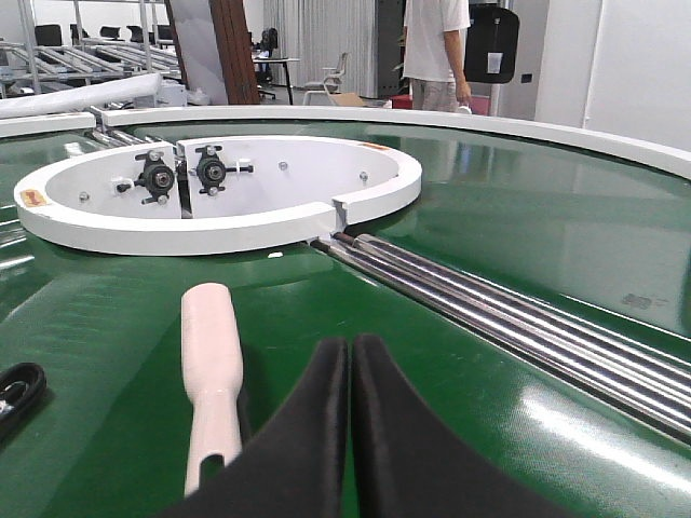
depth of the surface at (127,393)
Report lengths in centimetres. roughly 40.0cm
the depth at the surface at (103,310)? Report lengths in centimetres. roughly 51.7cm
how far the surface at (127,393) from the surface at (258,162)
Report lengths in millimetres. roughly 818mm
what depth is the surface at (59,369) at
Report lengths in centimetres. roughly 42.7cm
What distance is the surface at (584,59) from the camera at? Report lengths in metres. roughly 3.355m
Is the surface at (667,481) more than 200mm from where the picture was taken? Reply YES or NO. YES
